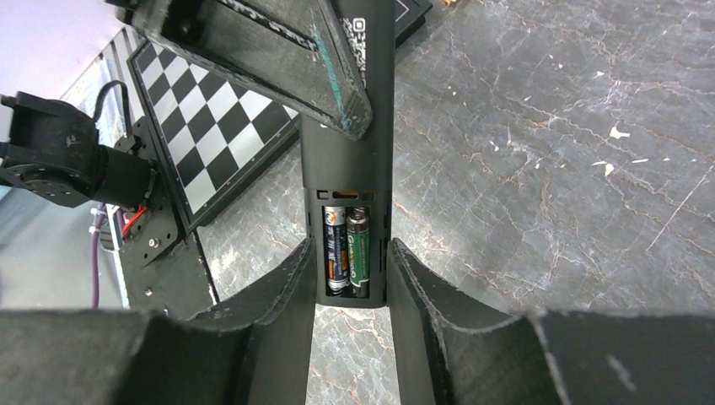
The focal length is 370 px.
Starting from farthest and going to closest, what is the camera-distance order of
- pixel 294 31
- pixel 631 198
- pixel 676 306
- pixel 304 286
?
pixel 631 198, pixel 676 306, pixel 294 31, pixel 304 286

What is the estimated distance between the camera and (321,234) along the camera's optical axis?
0.537 ft

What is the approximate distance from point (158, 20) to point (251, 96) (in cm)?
26.4

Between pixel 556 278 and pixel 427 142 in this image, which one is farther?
pixel 427 142

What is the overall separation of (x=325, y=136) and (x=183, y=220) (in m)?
0.287

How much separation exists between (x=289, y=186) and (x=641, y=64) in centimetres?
28.8

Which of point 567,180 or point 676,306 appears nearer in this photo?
point 676,306

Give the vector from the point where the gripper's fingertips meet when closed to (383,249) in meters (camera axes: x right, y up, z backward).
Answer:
(0.014, -0.004, -0.016)

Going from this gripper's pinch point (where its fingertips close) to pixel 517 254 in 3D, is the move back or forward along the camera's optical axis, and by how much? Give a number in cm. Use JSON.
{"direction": "forward", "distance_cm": 10.0}

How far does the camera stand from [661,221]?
218 mm

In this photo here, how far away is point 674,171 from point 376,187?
7.80 inches

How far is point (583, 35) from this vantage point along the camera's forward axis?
0.263m

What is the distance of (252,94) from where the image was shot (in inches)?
14.80

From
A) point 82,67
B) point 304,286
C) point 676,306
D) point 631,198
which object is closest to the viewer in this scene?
point 304,286

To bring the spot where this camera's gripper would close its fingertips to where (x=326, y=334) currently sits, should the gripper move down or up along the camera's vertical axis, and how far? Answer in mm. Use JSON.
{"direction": "down", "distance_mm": 90}

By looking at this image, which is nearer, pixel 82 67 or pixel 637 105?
pixel 637 105

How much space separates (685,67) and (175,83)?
484mm

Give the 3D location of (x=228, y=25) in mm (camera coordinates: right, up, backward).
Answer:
(-46, 65, -132)

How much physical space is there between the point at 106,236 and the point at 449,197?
43.3 cm

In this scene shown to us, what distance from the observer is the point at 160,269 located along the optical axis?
1.313ft

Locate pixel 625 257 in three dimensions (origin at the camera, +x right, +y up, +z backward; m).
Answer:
(0.166, -0.033, -0.222)

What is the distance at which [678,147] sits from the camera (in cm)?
22.3

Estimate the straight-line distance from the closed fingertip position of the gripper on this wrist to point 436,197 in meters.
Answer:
0.151

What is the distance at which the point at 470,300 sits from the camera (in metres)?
0.085

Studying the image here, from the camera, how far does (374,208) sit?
0.157 metres

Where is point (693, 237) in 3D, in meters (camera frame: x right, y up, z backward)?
(0.196, -0.020, -0.210)

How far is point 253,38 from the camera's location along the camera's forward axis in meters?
0.133
